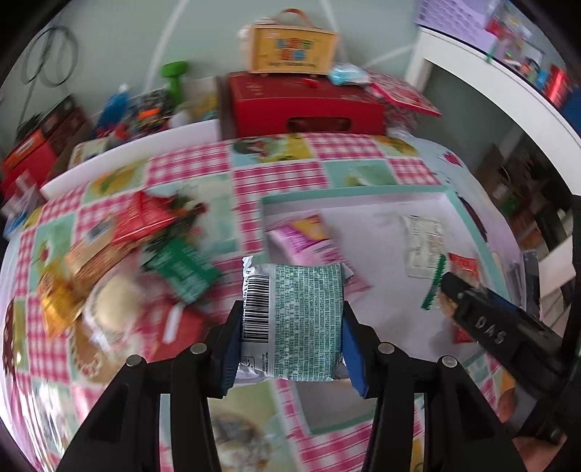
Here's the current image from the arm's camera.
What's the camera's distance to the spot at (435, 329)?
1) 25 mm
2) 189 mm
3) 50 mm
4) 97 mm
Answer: 2
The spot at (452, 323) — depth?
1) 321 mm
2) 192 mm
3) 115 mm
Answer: 2
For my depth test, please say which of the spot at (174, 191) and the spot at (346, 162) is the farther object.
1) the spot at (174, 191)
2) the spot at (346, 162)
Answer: 2
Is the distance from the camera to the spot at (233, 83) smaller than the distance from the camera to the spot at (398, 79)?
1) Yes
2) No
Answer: 1
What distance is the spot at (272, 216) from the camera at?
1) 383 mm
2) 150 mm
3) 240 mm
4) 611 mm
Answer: 3
